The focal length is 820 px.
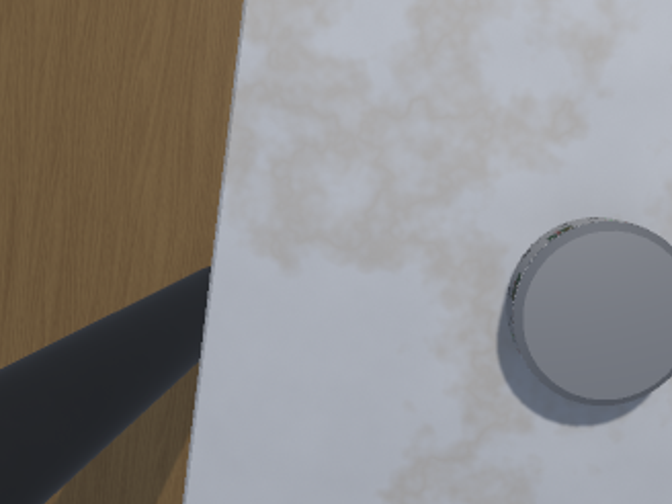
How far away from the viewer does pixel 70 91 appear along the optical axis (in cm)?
112.4

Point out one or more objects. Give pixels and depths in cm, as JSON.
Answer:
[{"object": "can", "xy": [603, 310], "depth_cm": 35.1}]

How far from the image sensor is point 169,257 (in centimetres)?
113.6

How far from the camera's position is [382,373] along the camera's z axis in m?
0.400

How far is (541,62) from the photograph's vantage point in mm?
377

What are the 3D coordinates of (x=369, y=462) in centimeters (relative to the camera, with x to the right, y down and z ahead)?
(1.7, 10.5, 40.5)

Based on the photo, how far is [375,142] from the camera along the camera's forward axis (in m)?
0.388

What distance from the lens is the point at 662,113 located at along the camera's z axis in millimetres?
374

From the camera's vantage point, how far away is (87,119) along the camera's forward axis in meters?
1.126

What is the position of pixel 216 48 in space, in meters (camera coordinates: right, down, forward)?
(-0.149, -0.259, 1.100)

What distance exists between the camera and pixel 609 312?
1.152 ft
